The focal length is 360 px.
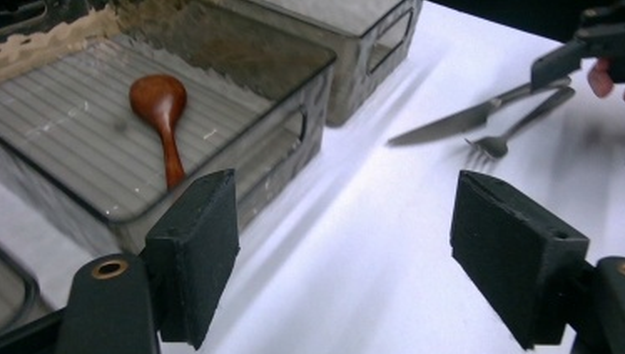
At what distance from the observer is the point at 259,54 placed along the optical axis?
0.813 ft

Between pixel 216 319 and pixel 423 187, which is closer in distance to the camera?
pixel 216 319

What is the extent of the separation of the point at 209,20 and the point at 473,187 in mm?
231

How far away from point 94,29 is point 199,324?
0.353m

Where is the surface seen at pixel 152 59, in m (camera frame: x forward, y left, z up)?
(0.323, 0.143, 0.106)

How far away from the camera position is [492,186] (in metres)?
0.088

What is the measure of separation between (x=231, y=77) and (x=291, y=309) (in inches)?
7.08

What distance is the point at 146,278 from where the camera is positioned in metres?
0.062

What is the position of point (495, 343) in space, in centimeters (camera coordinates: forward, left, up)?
(18.8, -9.5, -8.6)

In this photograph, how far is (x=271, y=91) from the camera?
0.870 feet

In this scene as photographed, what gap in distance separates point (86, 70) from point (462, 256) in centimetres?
33.1

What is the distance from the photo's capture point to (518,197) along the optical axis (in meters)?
0.082

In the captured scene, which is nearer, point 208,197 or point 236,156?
point 208,197

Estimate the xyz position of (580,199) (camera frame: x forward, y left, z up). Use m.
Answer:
(0.261, -0.195, -0.016)

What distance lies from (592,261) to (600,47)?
0.469 feet

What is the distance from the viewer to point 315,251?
213 mm

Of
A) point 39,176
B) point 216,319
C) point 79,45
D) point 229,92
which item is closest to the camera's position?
point 39,176

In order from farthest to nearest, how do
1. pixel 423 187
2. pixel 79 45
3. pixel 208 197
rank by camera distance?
pixel 79 45 → pixel 423 187 → pixel 208 197

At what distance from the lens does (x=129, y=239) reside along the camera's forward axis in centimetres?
13.6

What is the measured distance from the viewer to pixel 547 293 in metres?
0.069

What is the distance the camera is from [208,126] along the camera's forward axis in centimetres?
27.2

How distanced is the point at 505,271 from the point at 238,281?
14.8 cm
